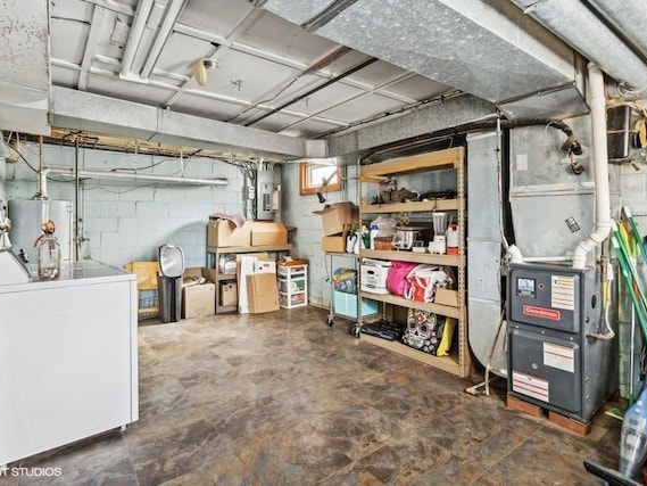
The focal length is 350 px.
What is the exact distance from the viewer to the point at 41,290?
1.98 metres

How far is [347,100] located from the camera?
3424 millimetres

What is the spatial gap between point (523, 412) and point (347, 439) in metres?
1.28

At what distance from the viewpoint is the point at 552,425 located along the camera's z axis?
7.54 ft

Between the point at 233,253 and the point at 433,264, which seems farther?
the point at 233,253

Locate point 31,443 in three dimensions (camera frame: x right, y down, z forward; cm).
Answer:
(-160, 110, 196)

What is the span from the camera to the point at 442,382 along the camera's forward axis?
2.92 m

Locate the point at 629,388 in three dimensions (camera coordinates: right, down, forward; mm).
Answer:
(2262, 1077, 2596)

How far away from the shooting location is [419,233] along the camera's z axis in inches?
146

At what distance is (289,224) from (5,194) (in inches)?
147

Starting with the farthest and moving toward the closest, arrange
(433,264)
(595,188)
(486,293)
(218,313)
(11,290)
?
(218,313) → (433,264) → (486,293) → (595,188) → (11,290)

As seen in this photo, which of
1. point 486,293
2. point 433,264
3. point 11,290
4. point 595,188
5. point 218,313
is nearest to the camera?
point 11,290

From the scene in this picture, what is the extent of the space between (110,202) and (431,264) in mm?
4431

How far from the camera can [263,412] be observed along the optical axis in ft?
8.16

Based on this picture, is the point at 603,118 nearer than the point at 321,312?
Yes

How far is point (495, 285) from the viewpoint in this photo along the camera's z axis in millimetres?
2842

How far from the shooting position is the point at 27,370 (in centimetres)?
195

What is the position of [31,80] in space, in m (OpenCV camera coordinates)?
(-1.76, -0.98, 2.15)

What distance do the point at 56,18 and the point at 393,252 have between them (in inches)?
122

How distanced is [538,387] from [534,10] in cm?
221

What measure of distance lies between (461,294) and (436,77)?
5.82ft

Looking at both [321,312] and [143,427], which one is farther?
[321,312]

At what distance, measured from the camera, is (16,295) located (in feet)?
6.27
